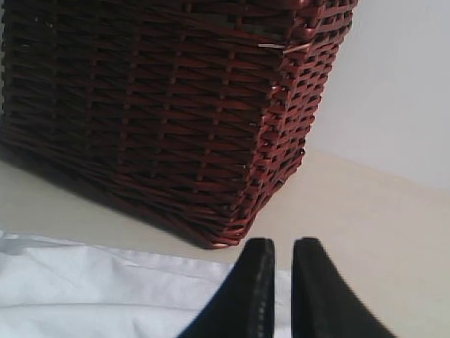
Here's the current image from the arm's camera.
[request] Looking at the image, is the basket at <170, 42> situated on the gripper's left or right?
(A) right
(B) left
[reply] (B) left
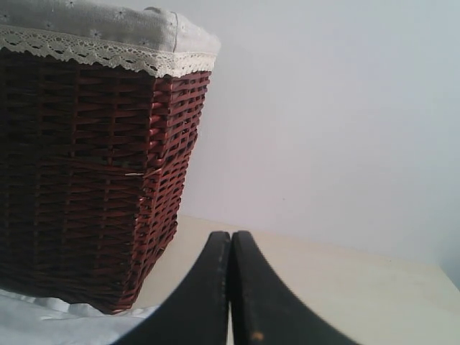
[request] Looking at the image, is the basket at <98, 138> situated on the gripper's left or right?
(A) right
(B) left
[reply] (B) left
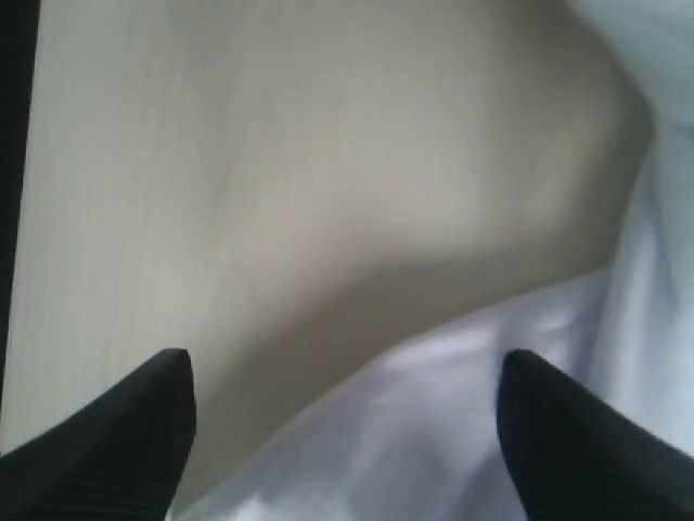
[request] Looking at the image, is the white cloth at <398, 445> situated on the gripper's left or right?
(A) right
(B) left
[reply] (A) right
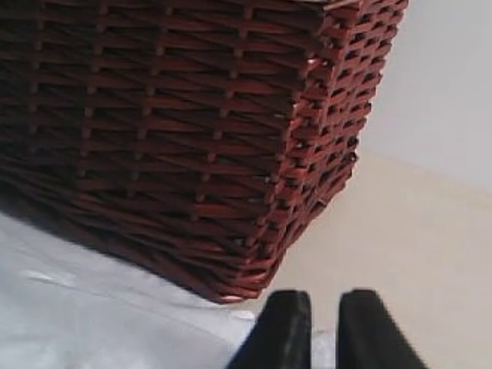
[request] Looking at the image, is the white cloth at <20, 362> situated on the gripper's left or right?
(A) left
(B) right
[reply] (A) left
